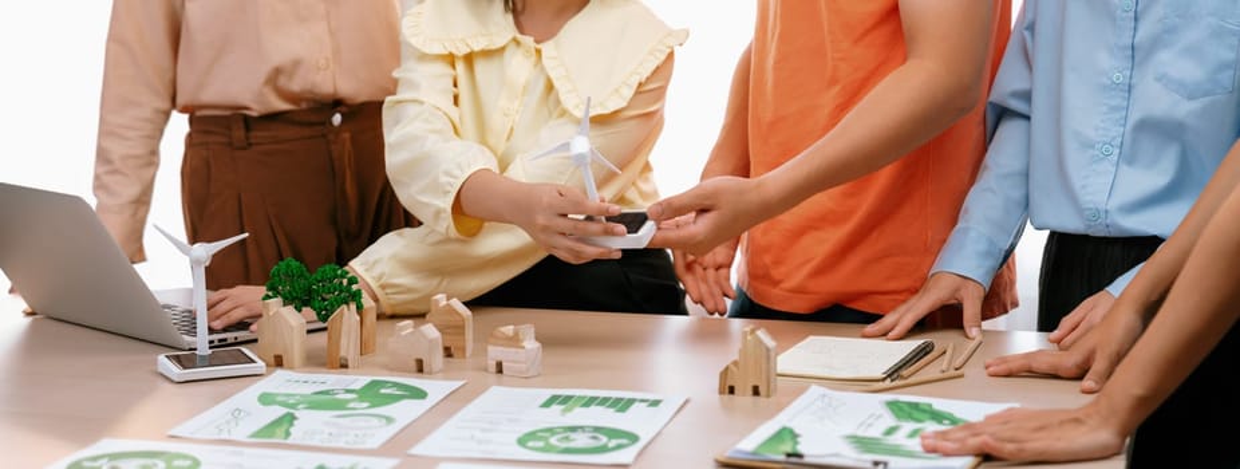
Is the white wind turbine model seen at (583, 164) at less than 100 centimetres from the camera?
no
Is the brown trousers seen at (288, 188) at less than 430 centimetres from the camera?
yes
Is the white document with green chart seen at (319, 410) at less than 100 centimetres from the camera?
no
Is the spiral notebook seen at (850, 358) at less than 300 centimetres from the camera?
yes
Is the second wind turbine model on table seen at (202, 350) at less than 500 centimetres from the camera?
yes
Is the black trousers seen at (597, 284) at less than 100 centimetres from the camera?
no
